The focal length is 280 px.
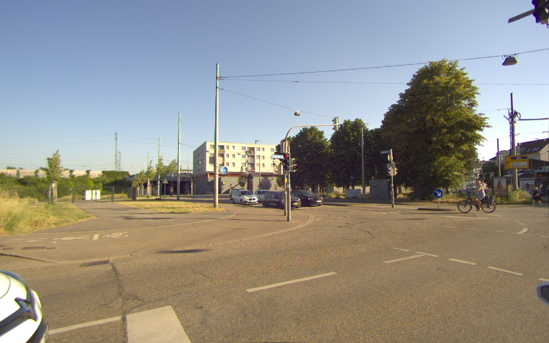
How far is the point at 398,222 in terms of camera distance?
1130cm

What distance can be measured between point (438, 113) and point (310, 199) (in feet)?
55.4

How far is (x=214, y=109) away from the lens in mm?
21198

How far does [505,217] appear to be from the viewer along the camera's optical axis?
1174cm

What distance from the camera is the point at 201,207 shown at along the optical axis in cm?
1877

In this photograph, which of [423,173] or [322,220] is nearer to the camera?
[322,220]

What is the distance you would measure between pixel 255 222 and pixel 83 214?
400 inches

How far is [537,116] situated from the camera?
25.7 metres

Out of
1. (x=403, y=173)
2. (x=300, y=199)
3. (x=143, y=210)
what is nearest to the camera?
(x=143, y=210)

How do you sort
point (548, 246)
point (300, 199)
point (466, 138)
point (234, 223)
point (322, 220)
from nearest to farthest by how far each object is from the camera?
point (548, 246) < point (234, 223) < point (322, 220) < point (300, 199) < point (466, 138)

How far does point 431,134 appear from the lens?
29.8m

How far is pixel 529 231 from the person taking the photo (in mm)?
8389

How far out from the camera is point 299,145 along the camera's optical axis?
53983 millimetres

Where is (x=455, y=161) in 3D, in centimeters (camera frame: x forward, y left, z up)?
(3145, -2000, 134)

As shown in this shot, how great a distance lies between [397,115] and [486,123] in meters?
8.87

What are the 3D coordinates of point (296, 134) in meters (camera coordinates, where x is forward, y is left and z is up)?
(57.24, -4.06, 7.58)

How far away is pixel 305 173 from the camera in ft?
182

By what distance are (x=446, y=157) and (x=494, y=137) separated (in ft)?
49.5

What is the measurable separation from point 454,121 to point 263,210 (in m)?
26.3

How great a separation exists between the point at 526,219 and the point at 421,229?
5.43 m

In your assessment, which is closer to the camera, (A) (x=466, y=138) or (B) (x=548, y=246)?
(B) (x=548, y=246)

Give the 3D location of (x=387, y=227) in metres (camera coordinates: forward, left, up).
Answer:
(9.99, -3.94, -1.86)

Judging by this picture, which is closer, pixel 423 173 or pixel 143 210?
pixel 143 210
